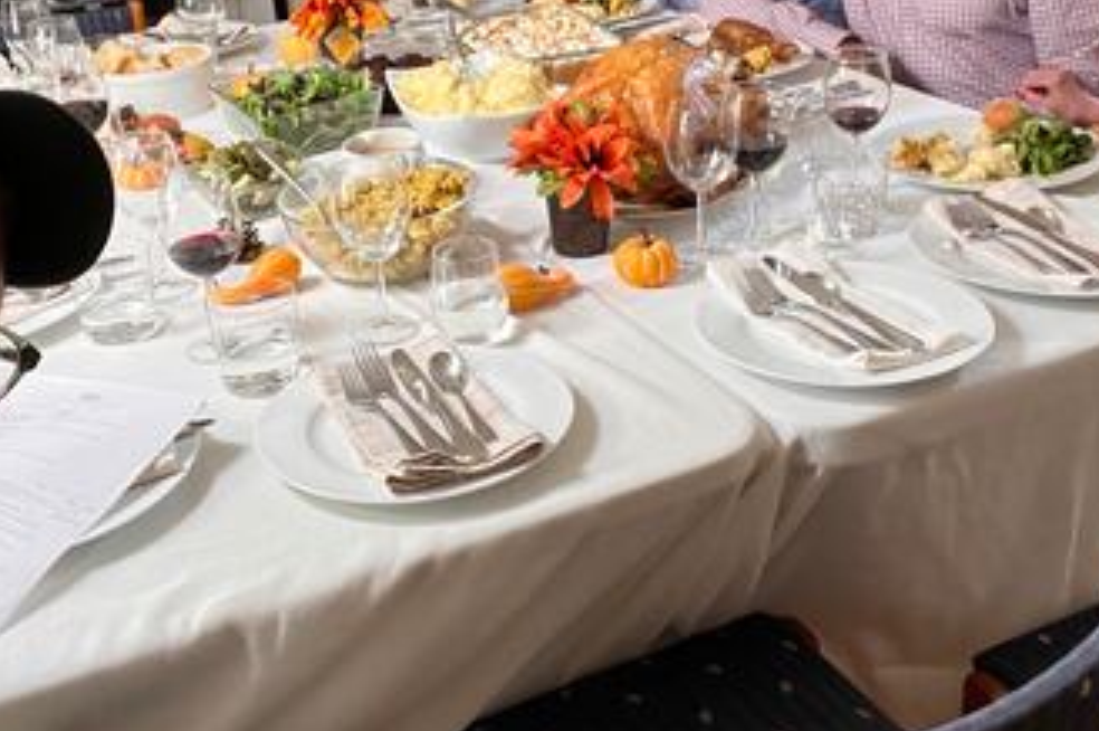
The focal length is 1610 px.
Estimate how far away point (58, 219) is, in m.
0.93
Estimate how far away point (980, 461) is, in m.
1.26
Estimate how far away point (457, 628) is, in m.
1.12
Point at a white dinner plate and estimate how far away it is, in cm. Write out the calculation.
Pixel: (350, 481)
Edges: (269, 461), (571, 400)
Apparent size = √((571 − 269)² + (461 − 400)²) = 308 px
Actual size ≈ 23.3 cm
Distance from the camera = focal length × actual size / apparent size = 1610 × 23.3 / 308 = 121.8 cm
